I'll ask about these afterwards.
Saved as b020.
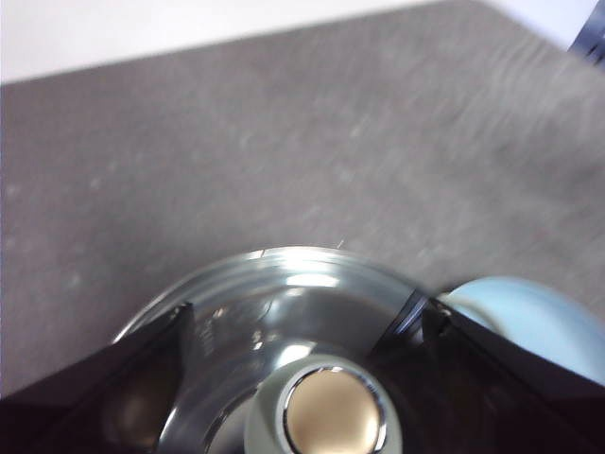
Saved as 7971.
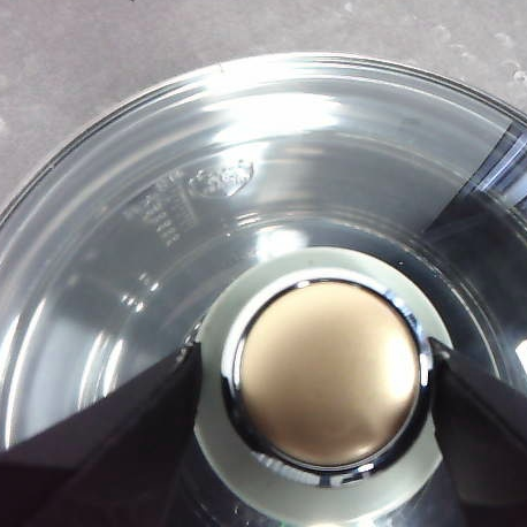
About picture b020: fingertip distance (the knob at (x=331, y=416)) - 6 cm
